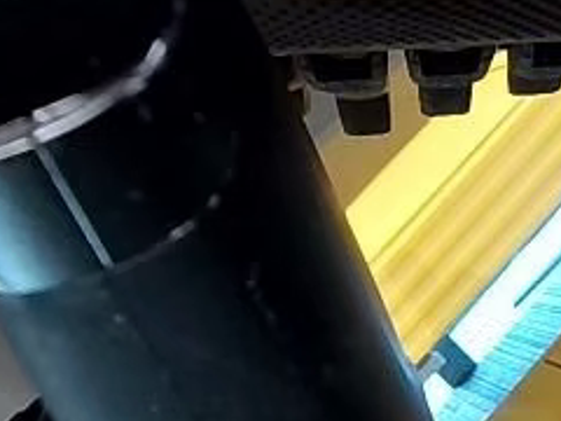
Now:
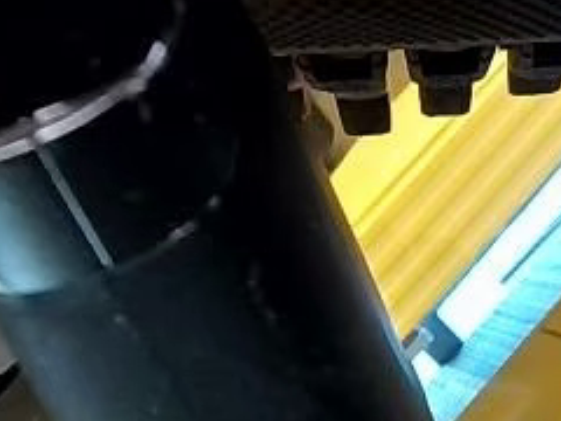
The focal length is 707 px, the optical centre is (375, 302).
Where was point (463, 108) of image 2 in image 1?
on the gripper
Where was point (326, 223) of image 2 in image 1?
on the gripper
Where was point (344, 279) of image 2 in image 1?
on the gripper
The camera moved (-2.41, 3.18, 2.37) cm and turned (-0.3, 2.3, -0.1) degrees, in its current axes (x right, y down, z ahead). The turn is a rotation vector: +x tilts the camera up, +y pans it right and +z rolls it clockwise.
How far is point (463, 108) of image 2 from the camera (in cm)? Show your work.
Same point in image 1: it moves with the camera, so can't triangulate
Estimated depth ≈ 11.6 cm
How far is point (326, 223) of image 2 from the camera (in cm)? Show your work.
Same point in image 1: it moves with the camera, so can't triangulate
Estimated depth ≈ 6.0 cm
